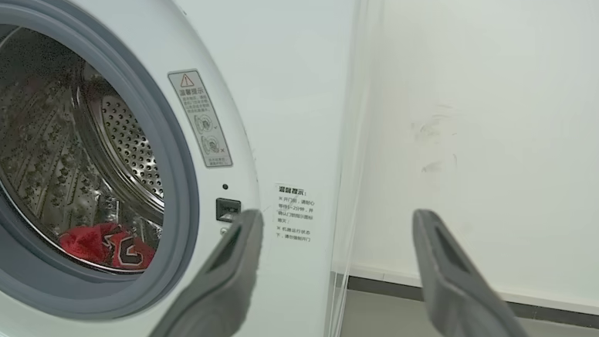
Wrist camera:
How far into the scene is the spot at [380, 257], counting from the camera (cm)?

98.2 centimeters

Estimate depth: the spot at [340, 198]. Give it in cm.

31.7 centimeters

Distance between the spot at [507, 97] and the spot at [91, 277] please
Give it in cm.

82.9 centimeters

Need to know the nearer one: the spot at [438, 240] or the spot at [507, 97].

the spot at [438, 240]

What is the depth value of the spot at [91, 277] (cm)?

50.2 centimeters

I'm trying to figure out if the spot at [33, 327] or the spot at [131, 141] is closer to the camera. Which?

the spot at [33, 327]

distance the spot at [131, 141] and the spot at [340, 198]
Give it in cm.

62.1 centimeters

